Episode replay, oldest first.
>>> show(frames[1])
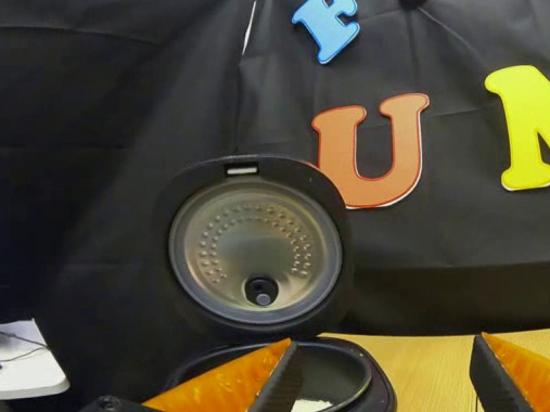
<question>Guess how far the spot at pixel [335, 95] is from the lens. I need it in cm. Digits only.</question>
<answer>90.7</answer>
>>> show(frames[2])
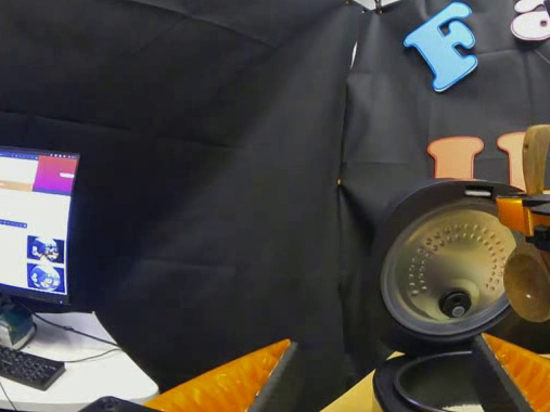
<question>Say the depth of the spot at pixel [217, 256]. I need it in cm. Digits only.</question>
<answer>89.7</answer>
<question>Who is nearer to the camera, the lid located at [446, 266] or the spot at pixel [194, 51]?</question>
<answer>lid located at [446, 266]</answer>
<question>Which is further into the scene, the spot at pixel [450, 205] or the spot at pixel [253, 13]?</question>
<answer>spot at pixel [253, 13]</answer>
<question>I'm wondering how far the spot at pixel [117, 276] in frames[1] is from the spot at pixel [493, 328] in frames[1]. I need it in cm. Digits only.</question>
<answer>95.0</answer>
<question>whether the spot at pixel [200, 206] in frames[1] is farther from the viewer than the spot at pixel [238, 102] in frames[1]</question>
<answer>no</answer>
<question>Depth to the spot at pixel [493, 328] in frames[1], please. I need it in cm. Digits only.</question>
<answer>58.8</answer>
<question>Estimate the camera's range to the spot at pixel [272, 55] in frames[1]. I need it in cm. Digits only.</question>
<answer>108.6</answer>
